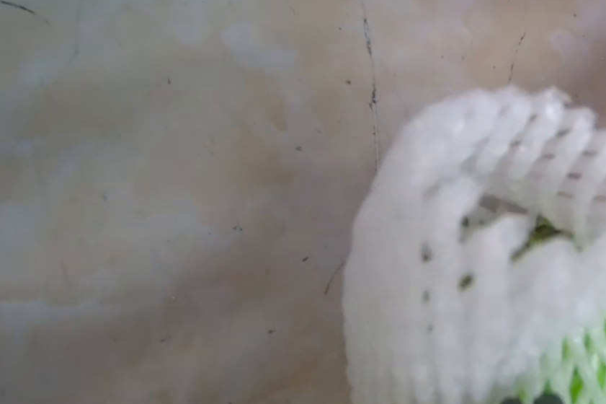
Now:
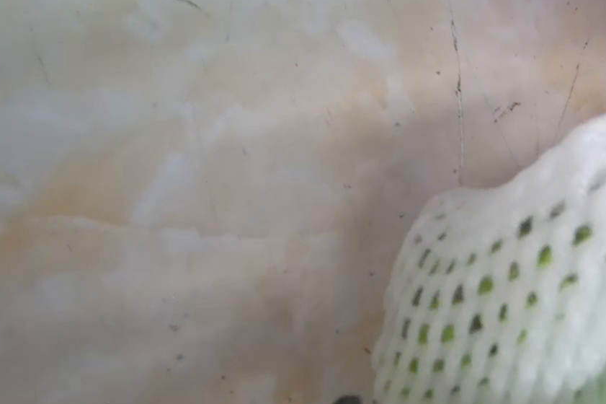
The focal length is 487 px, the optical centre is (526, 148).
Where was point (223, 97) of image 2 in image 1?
[74, 129]
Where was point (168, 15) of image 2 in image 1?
out of view
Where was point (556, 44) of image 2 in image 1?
[487, 41]
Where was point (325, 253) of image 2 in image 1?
[213, 312]
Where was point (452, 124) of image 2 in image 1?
[366, 143]
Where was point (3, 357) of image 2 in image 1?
out of view
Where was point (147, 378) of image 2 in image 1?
out of view
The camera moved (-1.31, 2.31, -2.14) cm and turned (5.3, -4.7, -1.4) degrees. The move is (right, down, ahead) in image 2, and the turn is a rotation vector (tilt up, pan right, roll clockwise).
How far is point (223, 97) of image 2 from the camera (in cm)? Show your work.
Same point in image 1: (74, 129)
Lens distortion: small
Without the rotation = (74, 129) rotated by (-5.3, 4.7, 1.4) degrees = (143, 164)
Shift in x = 143 - 223 = -80 px
Pixels from centre = 143 - 526 = -383 px
Depth = (focal length × move right - pixels from centre × move ahead) / shift = (487 × (-1.31) - (-383) × (-2.14)) / (-80) = (-637.97 - 819.62) / (-80) = -1457.59 / (-80) = 18.2 cm
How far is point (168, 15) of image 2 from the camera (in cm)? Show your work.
Same point in image 1: out of view, so can't triangulate
Estimated depth ≈ 18.7 cm
